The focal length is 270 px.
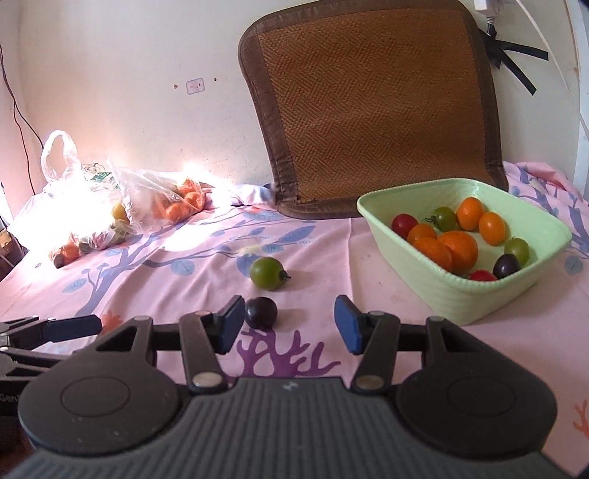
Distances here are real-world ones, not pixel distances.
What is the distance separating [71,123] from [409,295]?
0.723 meters

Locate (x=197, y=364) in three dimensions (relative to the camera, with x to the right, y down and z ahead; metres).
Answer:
(-0.023, 0.033, 0.062)

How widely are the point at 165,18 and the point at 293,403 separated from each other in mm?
547

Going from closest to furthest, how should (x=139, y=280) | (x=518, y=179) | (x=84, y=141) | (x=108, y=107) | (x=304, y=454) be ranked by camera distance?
(x=304, y=454) < (x=139, y=280) < (x=518, y=179) < (x=108, y=107) < (x=84, y=141)

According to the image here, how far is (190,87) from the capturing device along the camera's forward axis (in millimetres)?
399

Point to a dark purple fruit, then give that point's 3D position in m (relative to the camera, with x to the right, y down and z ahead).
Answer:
(260, 312), at (-0.019, 0.055, 0.192)

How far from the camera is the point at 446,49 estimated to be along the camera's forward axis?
28.3cm

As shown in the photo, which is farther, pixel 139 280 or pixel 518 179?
pixel 518 179

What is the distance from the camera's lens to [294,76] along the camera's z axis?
1.174 ft

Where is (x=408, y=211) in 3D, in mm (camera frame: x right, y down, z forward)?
(131, -27, 276)

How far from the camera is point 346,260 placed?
254 mm

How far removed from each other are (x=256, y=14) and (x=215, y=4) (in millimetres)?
76

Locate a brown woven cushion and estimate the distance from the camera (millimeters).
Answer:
(372, 107), 356 millimeters

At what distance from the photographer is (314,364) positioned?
0.536 ft

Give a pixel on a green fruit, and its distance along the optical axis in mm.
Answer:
(266, 273), 230 mm

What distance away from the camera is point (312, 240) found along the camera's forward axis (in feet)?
0.990

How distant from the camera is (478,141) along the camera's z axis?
1.110 ft

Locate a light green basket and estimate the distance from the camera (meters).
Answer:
[453, 291], 0.142 meters

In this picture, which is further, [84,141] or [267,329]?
[84,141]

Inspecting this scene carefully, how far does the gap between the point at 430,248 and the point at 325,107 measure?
275mm

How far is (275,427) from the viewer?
43mm
